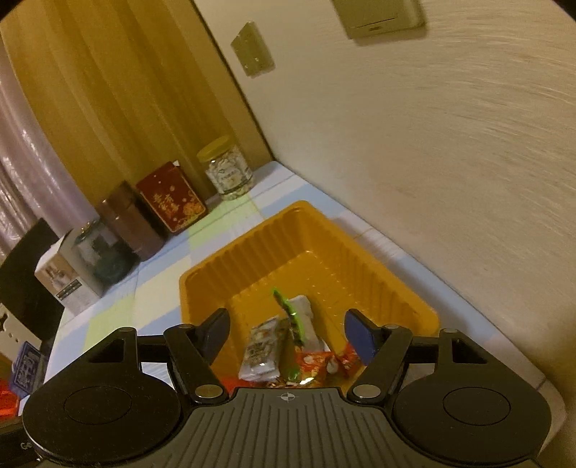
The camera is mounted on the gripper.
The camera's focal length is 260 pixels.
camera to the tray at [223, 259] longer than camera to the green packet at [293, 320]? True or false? true
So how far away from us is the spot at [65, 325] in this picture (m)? Looks like 0.582 m.
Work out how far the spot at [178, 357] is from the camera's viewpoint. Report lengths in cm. 7.2 cm from the camera.
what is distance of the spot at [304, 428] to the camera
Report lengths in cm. Its depth is about 4.6 cm.
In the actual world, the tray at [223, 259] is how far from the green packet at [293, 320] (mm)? Approximately 144 mm.
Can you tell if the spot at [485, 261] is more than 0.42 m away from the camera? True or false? false
